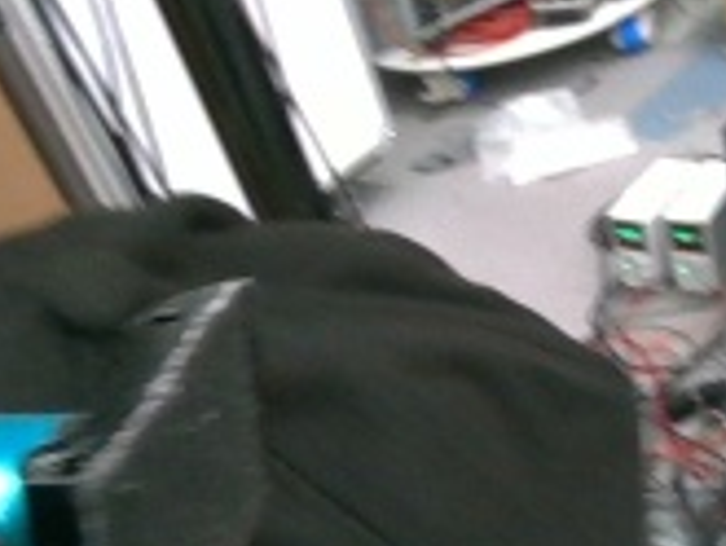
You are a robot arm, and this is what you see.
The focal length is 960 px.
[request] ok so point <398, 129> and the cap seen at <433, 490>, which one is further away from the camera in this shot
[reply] point <398, 129>
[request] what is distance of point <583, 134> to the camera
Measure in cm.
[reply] approximately 231.6 cm
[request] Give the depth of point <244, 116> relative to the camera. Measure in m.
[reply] approximately 1.283 m
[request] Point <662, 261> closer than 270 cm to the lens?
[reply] yes
